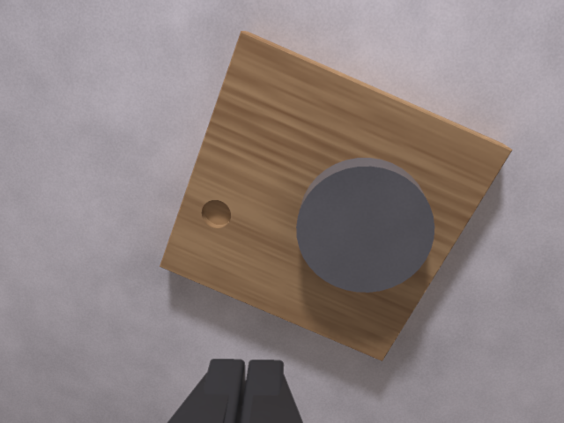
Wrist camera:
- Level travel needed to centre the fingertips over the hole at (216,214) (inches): 1.2 in
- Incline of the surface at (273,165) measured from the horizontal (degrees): 0°
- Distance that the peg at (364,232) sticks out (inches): 0.5 in
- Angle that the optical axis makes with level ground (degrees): 69°
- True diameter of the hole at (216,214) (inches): 0.5 in
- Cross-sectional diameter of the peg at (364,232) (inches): 1.9 in
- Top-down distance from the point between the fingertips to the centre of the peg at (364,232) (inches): 1.2 in
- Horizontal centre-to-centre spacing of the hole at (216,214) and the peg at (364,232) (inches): 2.2 in
